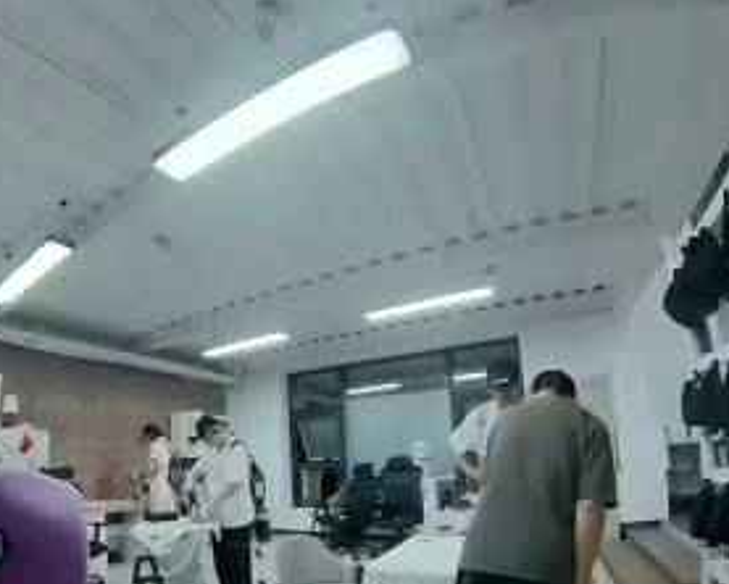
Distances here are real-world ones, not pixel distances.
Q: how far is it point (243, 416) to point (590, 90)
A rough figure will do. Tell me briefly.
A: Approximately 4.7 m.
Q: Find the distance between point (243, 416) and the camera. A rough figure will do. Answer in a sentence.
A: That's 4.7 m.
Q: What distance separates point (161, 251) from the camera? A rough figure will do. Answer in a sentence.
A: It's 3.1 m away.
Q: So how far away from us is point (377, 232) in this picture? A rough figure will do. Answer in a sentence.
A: Point (377, 232) sits about 3.3 m away.
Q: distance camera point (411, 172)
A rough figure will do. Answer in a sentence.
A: Point (411, 172) sits about 2.6 m away.
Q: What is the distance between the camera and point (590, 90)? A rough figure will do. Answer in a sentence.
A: I'd estimate 2.0 m.
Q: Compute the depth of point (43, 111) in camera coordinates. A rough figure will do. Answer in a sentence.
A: I'd estimate 1.7 m.
